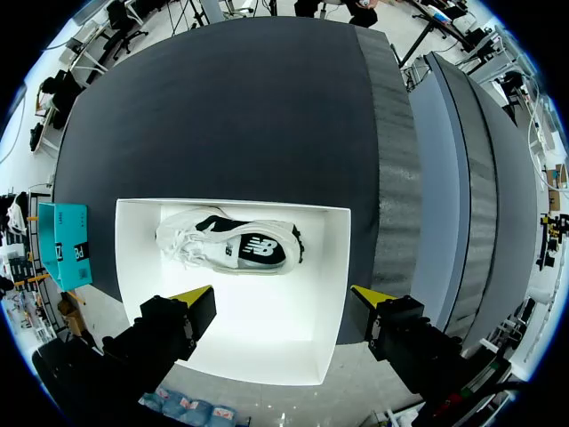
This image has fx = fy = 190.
> Report the depth difference of the surface at (x=366, y=223) with respect to the surface at (x=158, y=311).
A: 29.7 cm
B: 14.5 cm
A
> depth from camera for the surface at (x=316, y=318)
A: 35.1 cm
B: 62.4 cm
A
> Give the 3D distance separating the surface at (x=223, y=283) and the surface at (x=209, y=329).
A: 8.3 cm
B: 14.0 cm
B
